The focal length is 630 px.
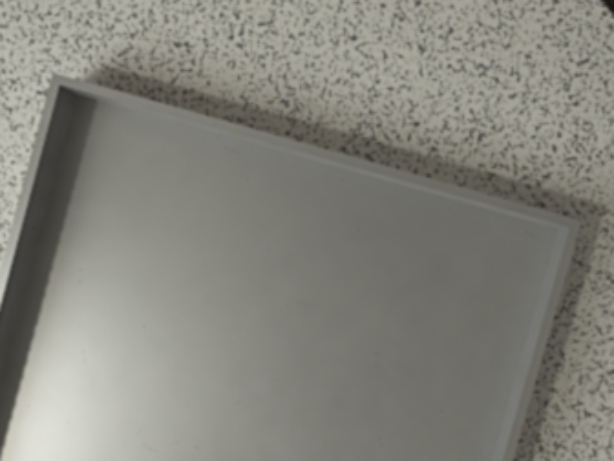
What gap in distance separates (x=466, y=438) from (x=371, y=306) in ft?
0.28

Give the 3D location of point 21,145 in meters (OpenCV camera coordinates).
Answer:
(-0.154, -0.045, 0.359)

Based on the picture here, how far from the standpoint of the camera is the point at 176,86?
35.1 cm

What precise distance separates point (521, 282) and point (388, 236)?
2.94 inches

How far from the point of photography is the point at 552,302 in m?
0.30

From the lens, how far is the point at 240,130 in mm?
324

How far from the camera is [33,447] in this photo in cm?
35.1

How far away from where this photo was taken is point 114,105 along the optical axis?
1.152 ft

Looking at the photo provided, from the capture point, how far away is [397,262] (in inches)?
13.10

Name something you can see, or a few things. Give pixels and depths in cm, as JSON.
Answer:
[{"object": "tray", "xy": [243, 337], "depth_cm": 34.0}]

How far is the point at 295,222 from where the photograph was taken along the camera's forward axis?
1.113 ft

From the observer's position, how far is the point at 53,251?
352 mm

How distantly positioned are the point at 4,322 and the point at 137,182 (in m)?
0.10

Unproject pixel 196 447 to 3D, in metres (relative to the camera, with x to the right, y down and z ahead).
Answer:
(-0.059, 0.117, 0.341)
